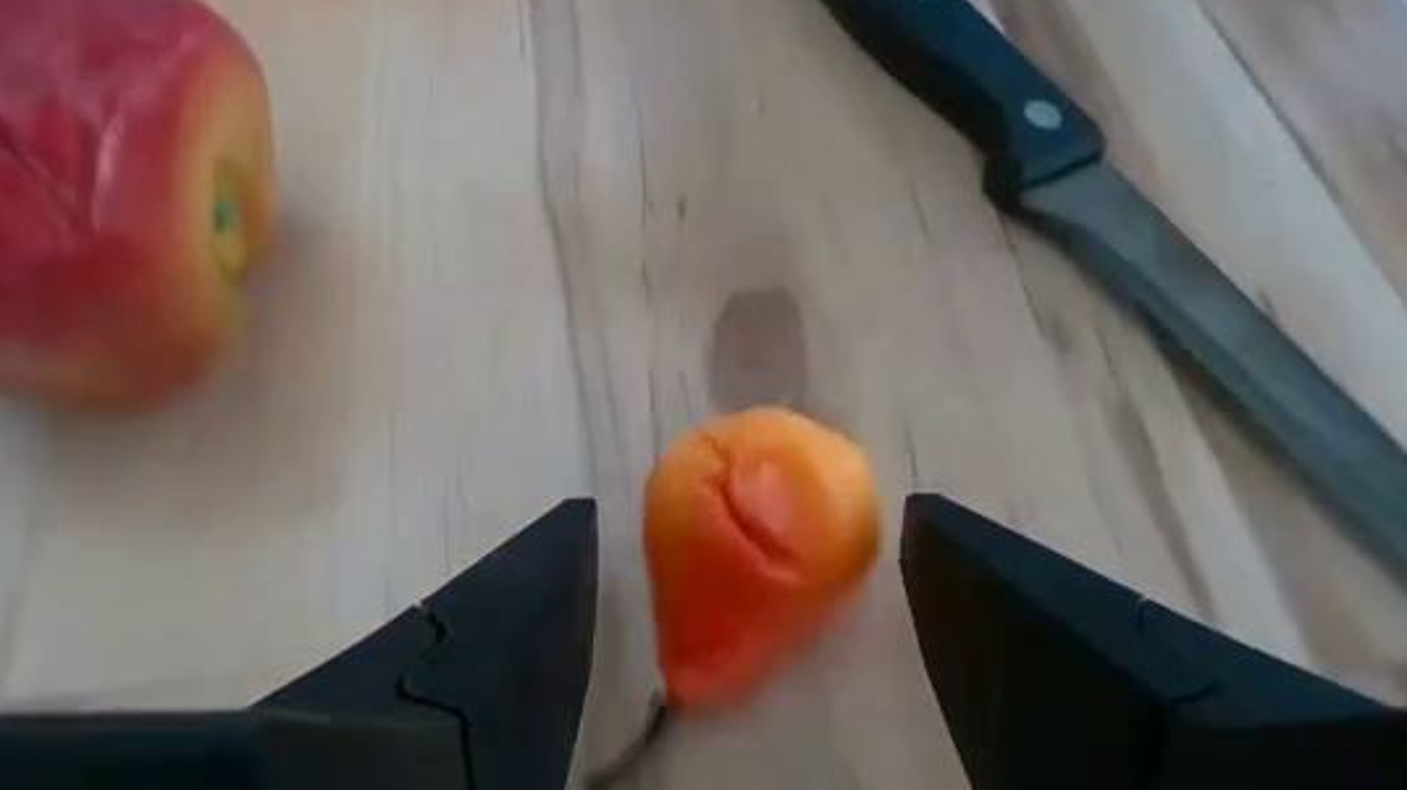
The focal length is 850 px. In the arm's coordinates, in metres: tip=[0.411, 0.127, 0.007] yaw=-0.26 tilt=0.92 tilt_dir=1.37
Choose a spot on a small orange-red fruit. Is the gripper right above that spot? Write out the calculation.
Small orange-red fruit: at (754, 539)
Going straight down, the gripper lands at: (765, 527)
Error right in the image ≈ -0.002 m
Error up in the image ≈ -0.005 m
Image right, in the arm's axes = (cos(yaw), sin(yaw)) = (cos(-0.26), sin(-0.26)) = (0.966, -0.257)
Image up, in the arm's axes = (-sin(yaw), cos(yaw)) = (0.257, 0.966)
Move = error right * image right + error up * image up = -0.002 * (0.966, -0.257) + (-0.005) * (0.257, 0.966) = (-0.003, -0.004) m
Goal = tip + move = (0.411, 0.127) + (-0.003, -0.004) = (0.408, 0.123) m
Length of the move = sqrt((-0.003)^2 + (-0.004)^2) = 0.005 m
Lined up (within 0.02 m)? 0.005 < 0.02, so yes
